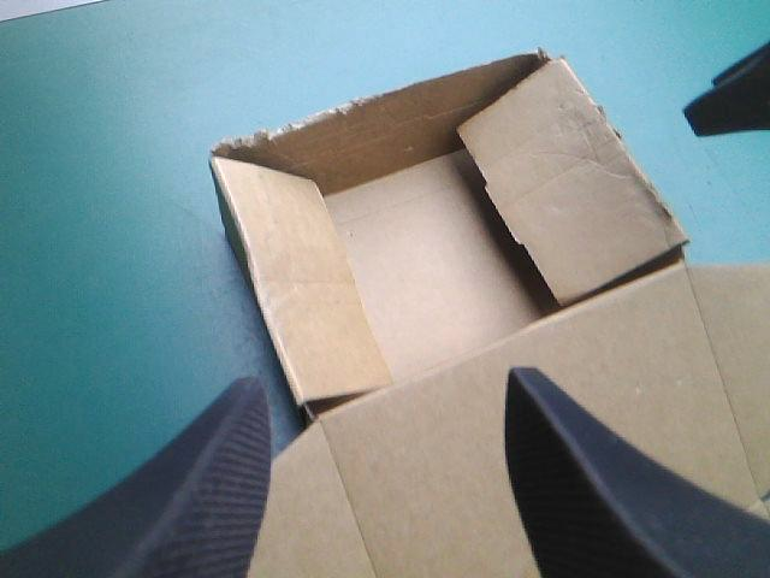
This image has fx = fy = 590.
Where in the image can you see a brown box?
(421, 258)
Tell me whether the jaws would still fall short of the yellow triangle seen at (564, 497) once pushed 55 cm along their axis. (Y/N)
not in the image
